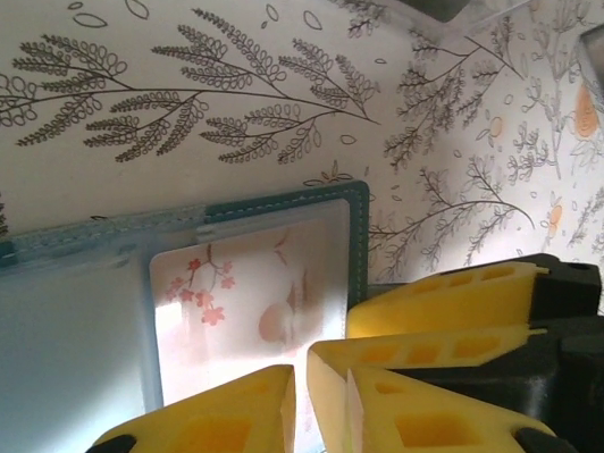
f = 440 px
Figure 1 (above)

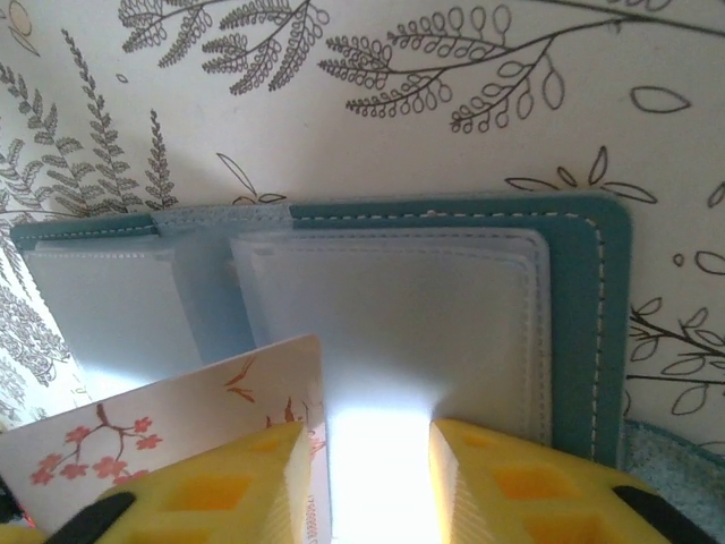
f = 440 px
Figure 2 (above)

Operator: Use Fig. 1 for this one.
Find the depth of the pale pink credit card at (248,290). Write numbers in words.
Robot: Thirteen centimetres
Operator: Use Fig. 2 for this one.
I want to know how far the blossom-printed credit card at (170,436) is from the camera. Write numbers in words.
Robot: Eight centimetres
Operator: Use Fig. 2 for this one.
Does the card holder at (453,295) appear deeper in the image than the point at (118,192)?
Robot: No
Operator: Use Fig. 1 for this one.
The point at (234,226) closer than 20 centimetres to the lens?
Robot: Yes
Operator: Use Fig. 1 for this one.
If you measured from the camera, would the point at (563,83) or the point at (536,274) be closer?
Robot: The point at (536,274)
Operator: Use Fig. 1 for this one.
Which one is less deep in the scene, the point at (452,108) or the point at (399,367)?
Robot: The point at (399,367)
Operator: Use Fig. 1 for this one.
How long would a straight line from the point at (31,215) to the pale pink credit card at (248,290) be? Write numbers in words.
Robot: Six centimetres
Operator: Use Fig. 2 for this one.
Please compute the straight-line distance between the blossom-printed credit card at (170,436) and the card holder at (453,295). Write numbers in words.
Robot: Six centimetres
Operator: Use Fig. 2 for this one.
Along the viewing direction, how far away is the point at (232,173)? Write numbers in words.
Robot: Nine centimetres
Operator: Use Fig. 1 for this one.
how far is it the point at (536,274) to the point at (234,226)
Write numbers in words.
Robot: Nine centimetres
